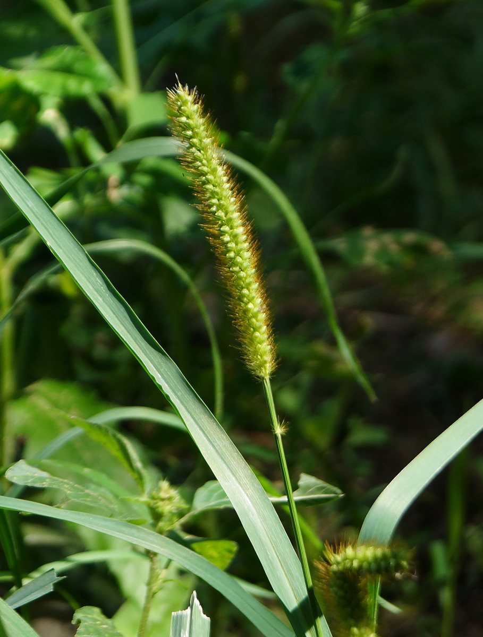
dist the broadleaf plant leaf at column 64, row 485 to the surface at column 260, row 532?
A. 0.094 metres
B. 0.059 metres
B
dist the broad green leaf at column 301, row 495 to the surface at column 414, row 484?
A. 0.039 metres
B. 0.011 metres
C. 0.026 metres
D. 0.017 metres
A
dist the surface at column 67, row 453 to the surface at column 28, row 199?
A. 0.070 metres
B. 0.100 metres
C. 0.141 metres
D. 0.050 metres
C
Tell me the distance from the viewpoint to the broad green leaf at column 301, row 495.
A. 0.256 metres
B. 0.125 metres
A
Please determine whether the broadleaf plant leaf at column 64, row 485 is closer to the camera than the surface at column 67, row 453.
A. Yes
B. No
A
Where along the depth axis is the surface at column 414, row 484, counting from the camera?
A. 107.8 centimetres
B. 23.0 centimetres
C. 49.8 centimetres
B
